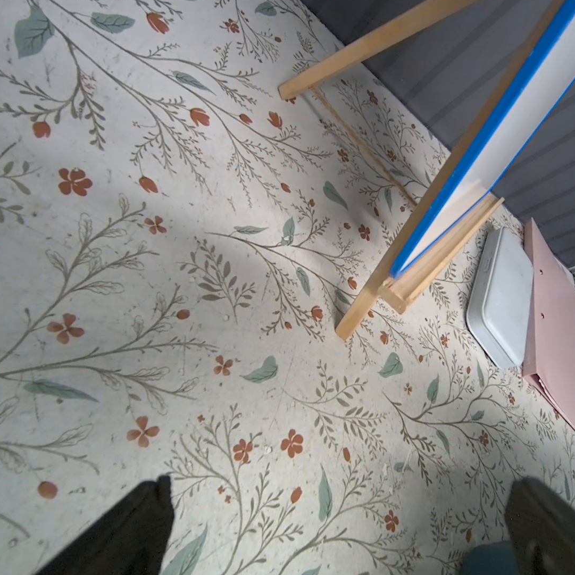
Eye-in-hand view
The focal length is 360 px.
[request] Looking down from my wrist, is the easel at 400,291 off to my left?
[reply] No
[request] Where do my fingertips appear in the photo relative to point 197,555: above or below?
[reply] Above
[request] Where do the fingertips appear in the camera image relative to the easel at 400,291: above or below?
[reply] Below
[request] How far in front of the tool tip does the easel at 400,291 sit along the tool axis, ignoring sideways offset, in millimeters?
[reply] Roughly 142 mm
